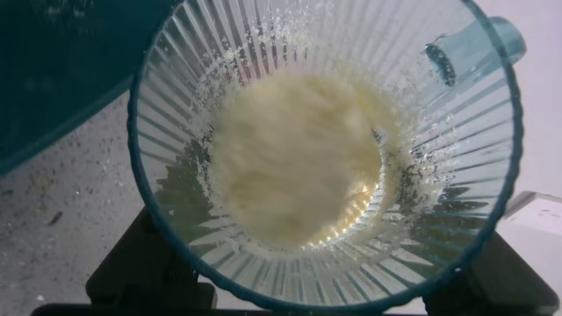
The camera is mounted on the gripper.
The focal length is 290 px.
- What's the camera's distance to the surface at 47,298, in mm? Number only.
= 204
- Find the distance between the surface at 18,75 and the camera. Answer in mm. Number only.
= 138
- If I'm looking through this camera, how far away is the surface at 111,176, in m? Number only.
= 0.230
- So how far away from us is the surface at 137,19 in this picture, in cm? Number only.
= 15.0
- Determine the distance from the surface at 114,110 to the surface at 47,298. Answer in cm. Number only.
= 14.5
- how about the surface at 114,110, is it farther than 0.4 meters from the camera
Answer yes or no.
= No.
